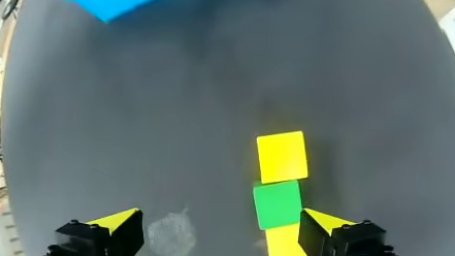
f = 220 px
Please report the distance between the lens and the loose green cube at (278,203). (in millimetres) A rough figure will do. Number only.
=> 127
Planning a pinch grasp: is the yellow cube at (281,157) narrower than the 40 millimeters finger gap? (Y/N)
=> Y
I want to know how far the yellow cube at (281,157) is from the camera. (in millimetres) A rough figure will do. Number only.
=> 129
